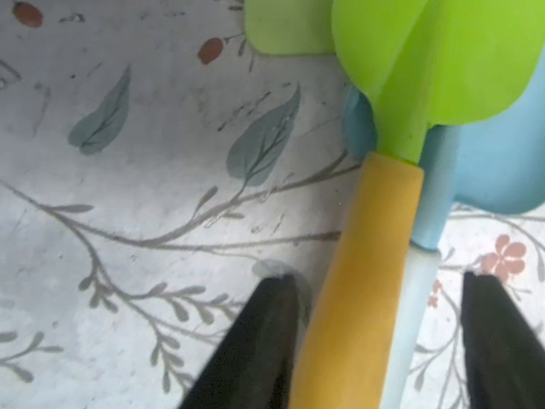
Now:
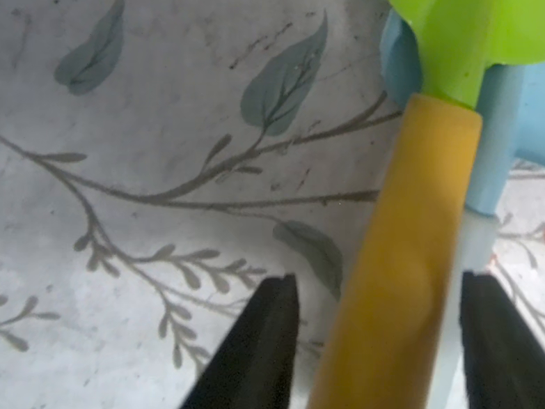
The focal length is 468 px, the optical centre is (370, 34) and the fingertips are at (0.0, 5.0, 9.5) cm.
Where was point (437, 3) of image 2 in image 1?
[388, 79]
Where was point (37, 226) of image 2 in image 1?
[47, 269]
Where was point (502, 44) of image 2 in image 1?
[441, 109]
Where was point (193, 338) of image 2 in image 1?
[181, 366]
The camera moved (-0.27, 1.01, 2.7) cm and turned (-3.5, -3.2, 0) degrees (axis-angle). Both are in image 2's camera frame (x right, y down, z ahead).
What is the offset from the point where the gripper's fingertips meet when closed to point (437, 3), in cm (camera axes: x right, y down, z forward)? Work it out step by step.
In image 1: (388, 79)
Lens distortion: small, but non-square pixels can throw off triangulation
Depth by eye ≈ 10.2 cm
Right of the camera = (x − centre x) × depth / focal length = (437 − 370) × 10.2 / 468 = 1.5 cm
Down from the camera = (y − centre y) × depth / focal length = (3 − 34) × 10.2 / 468 = -0.7 cm
Offset = (right, down, depth) − fingertips = (1.5, -0.7, 10.2) − (0.0, 5.0, 9.5) = (1.5, -5.7, 0.7) cm
Would closing now pinch that exact spot? no
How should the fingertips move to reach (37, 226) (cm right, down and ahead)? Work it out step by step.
In image 1: (47, 269)
Lens distortion: small
With the camera's turn undone = (47, 269) rotated by (3.5, 3.2, 0) degrees = (92, 227)
Shift in x = 92 − 37 = 55 px
Pixels from centre = 92 − 370 = -278 px
Depth = (focal length × move right − pixels from centre × move ahead) / shift = (468 × (-0.27) − (-278) × 2.7) / 55 = (-126.36 − (-750.6)) / 55 = 624.24 / 55 = 11.3 cm
Right of the camera ≈ -8.0 cm
Down from the camera ≈ 4.4 cm
Offset = (right, down, depth) − fingertips = (-8.0, 4.4, 11.3) − (0.0, 5.0, 9.5) = (-8.0, -0.6, 1.8) cm
Would closing now pinch that exact spot? no
